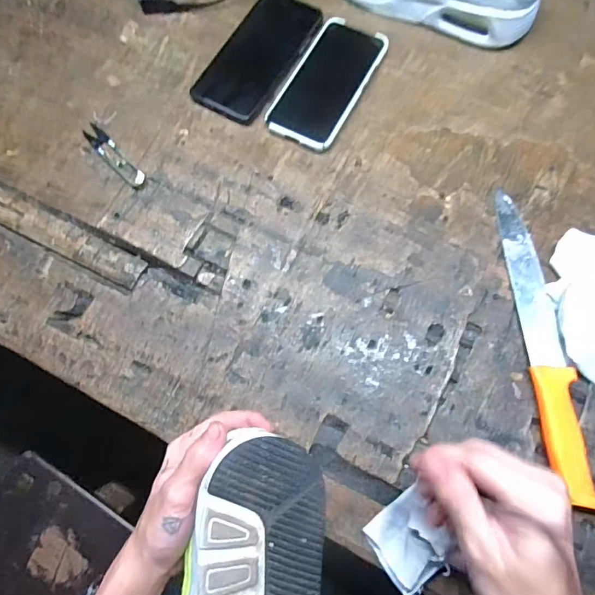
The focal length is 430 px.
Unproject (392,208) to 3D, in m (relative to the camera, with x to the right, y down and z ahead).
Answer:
(0.097, -0.089, 0.436)

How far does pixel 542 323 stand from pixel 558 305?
0.02 metres

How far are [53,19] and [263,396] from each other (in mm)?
530

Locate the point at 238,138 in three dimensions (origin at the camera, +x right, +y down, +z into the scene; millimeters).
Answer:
(-63, -171, 474)

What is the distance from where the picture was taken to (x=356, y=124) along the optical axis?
470mm

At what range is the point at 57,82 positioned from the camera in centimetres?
51.0

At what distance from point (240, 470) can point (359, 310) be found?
0.619 ft

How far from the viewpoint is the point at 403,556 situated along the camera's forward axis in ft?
1.08

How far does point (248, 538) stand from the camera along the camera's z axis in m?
0.27

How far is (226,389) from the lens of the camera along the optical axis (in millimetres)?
389

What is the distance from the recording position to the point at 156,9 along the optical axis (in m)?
0.53

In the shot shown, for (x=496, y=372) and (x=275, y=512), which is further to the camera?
(x=496, y=372)

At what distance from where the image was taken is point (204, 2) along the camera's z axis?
0.54m

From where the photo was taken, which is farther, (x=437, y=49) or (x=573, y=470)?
(x=437, y=49)

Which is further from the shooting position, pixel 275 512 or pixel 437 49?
pixel 437 49

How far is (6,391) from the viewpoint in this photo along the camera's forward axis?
4.160 ft

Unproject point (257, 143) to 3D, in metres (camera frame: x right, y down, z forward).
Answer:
(-0.042, -0.165, 0.470)

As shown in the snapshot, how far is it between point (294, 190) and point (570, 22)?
0.38 m

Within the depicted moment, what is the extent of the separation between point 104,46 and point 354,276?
0.41m

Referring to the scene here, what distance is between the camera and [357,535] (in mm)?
343

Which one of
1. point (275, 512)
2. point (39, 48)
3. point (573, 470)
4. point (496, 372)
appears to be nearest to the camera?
point (275, 512)

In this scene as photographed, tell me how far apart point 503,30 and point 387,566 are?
1.766 ft

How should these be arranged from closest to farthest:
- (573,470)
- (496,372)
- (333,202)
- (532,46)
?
(573,470)
(496,372)
(333,202)
(532,46)
